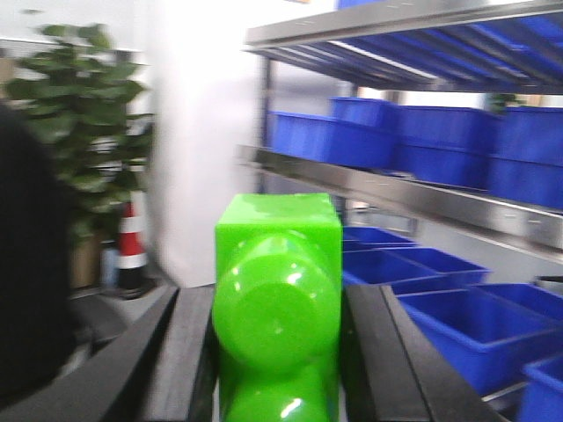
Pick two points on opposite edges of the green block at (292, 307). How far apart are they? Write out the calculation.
Actual size ~ 2.7 cm
Endpoints: (212, 306), (340, 308)
Apparent size = sqrt((340 - 212)**2 + (308 - 306)**2) = 128 px
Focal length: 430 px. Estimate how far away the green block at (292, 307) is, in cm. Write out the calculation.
Distance = focal length * actual size / apparent size = 430 * 2.7 / 128 = 9.1 cm
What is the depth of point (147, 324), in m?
0.09
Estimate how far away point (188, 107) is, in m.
1.97
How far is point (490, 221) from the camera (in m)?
1.15
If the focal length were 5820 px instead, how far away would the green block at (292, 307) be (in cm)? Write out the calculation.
Distance = focal length * actual size / apparent size = 5820 * 2.7 / 128 = 122.8 cm
